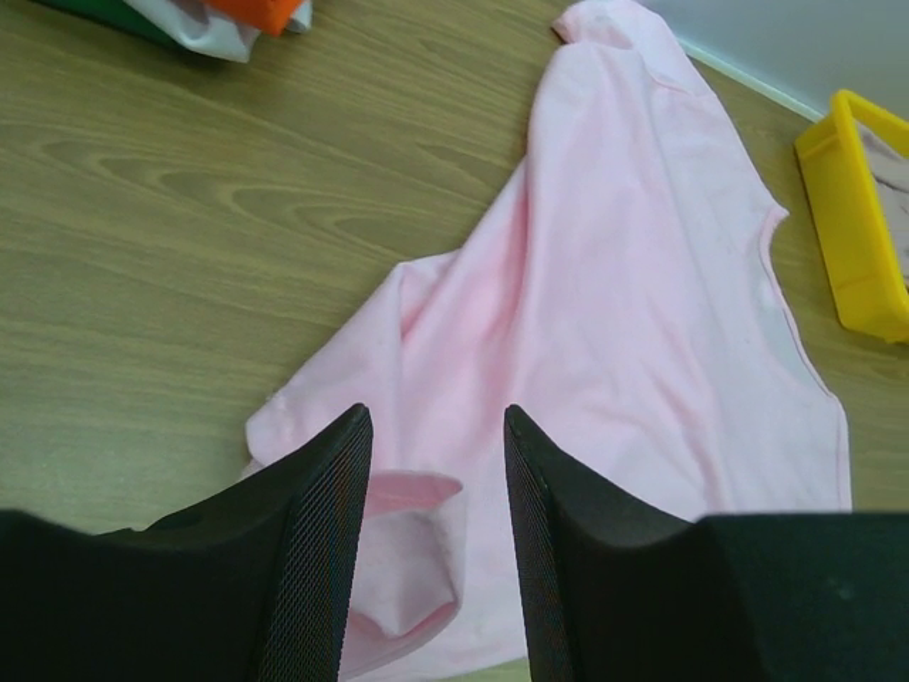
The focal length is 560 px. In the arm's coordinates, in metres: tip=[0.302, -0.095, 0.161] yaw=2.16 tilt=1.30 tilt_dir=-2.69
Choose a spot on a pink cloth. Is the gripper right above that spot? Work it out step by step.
Pink cloth: pixel (611, 304)
Where the gripper would land: (319, 491)
Gap right in the image: about 0.193 m
Gap up in the image: about 0.140 m
Image right, in the arm's axes = (cos(yaw), sin(yaw)) = (cos(2.16), sin(2.16)) = (-0.556, 0.831)
Image up, in the arm's axes = (-sin(yaw), cos(yaw)) = (-0.831, -0.556)
Move = gap right * image right + gap up * image up = 0.193 * (-0.556, 0.831) + 0.140 * (-0.831, -0.556) = (-0.224, 0.083) m
Target = tip + move = (0.302, -0.095) + (-0.224, 0.083) = (0.078, -0.012) m
Distance to move = sqrt((-0.224)^2 + 0.083^2) = 0.239 m
Lined up (within 0.02 m)? 0.239 >= 0.02, so no
